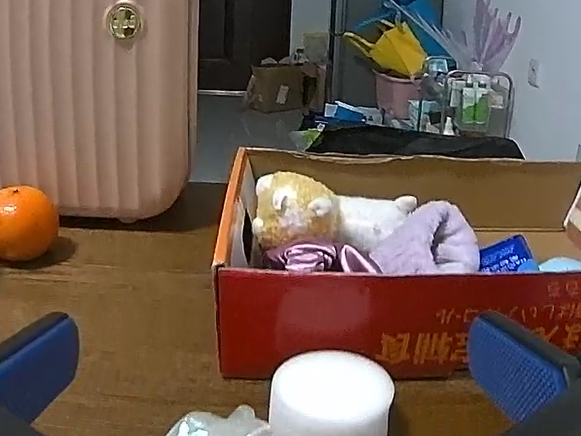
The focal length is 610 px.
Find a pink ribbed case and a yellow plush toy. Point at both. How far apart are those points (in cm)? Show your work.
Pink ribbed case: pixel (48, 68), depth ~ 46.2 cm
Yellow plush toy: pixel (294, 208), depth ~ 39.2 cm
Difference in the image plane ~ 22.0 cm
Depth difference = 46.2 - 39.2 = 7.0 cm
Distance = sqrt(difference in the image plane**2 + depth difference**2) = sqrt(22.0**2 + 7.0**2) = 23.1 cm
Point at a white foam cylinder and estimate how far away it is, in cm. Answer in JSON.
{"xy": [330, 401], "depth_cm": 26.4}
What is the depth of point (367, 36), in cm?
279.3
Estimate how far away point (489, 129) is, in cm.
197.4
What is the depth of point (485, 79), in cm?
194.4
